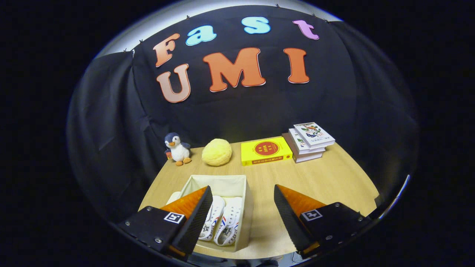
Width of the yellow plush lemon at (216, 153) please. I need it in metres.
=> Approximately 0.153 m.
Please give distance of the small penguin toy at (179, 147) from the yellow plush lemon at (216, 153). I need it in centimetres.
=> Around 26.5 cm.
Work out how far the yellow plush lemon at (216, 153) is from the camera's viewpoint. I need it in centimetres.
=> It's about 59.2 cm away.
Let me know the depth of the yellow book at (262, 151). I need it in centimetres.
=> I'd say 62.1 cm.
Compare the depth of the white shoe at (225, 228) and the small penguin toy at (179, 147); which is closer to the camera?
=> That's the white shoe.
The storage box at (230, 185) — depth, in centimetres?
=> About 36.5 cm.
